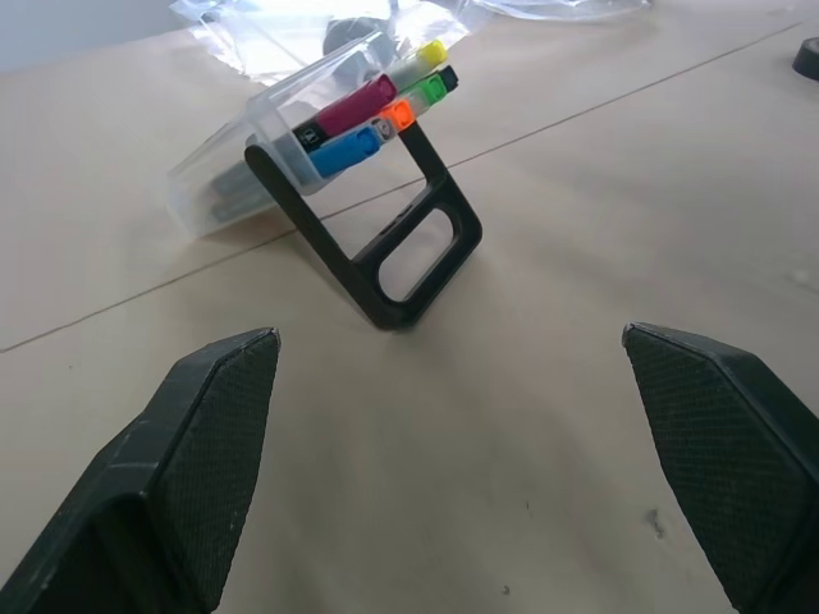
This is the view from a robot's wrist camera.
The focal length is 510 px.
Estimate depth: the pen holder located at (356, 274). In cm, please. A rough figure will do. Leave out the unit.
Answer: 20
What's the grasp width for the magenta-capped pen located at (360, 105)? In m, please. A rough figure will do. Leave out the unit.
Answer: 0.01
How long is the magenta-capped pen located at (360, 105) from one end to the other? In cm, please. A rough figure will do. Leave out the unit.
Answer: 4
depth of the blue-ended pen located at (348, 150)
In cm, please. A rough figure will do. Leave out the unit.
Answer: 18
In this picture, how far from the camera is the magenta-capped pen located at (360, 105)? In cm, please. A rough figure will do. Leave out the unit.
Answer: 18
